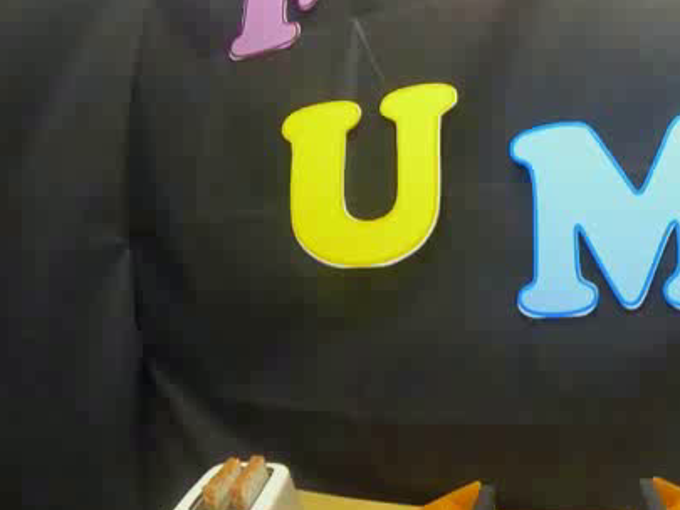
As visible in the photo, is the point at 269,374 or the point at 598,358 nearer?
the point at 598,358

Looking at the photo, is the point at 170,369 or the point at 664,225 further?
the point at 170,369

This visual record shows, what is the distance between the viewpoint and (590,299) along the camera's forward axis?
480mm

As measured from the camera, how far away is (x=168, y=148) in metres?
0.752

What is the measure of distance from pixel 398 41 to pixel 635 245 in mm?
371

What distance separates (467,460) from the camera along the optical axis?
0.554m

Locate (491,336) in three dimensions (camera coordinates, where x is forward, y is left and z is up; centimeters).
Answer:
(53.7, -15.3, -9.7)

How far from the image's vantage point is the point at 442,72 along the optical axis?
1.808ft

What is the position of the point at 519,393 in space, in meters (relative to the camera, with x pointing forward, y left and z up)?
(0.523, -0.179, -0.167)

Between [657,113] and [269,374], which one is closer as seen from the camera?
[657,113]

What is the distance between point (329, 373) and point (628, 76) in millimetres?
500

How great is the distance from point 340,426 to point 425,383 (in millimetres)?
137

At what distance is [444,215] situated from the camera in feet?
1.836

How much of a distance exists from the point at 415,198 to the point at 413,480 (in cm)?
37.0

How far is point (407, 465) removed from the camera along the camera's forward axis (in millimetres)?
590

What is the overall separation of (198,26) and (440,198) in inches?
19.42

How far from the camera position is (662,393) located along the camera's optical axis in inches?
17.84

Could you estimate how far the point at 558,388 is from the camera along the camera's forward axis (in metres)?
0.503

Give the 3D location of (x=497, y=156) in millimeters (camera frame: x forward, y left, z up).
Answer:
(529, -157, 116)

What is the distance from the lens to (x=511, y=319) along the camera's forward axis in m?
0.526

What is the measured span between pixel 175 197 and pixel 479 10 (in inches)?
18.98
